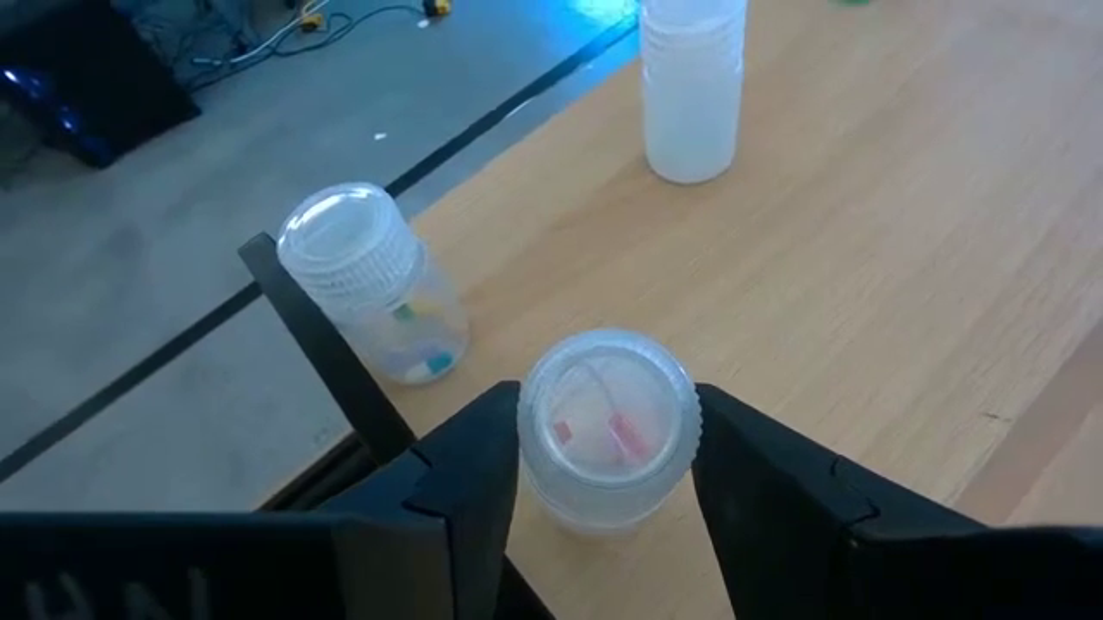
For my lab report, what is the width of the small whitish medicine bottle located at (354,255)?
approx. 3.2 centimetres
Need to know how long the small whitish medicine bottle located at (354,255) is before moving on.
approx. 6.6 centimetres
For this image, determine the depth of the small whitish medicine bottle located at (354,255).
approx. 13.9 centimetres
